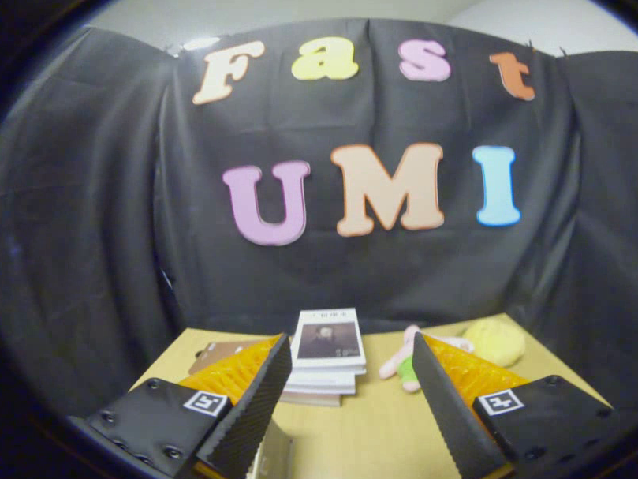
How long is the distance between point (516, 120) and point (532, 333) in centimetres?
105.5

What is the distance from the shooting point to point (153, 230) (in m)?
0.860

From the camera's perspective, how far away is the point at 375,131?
75.3cm

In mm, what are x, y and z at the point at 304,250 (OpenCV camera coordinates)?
(-49, 42, 870)

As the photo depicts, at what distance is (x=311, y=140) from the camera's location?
0.786 metres

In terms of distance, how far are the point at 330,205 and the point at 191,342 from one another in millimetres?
735

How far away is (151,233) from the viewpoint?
33.25 inches

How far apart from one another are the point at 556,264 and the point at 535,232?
8.88 inches

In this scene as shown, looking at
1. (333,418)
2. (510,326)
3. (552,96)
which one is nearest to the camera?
(333,418)

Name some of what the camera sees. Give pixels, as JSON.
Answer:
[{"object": "wooden table", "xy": [371, 443]}]

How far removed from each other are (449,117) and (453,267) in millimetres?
602

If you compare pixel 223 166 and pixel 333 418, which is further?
pixel 223 166

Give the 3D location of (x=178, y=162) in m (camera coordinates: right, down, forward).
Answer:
(-0.550, -0.328, 0.849)

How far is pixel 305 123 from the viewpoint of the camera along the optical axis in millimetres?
774

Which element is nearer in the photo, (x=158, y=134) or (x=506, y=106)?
(x=506, y=106)

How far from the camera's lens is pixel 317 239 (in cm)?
85.5

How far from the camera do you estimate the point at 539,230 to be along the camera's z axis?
2.358 ft

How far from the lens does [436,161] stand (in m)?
0.745
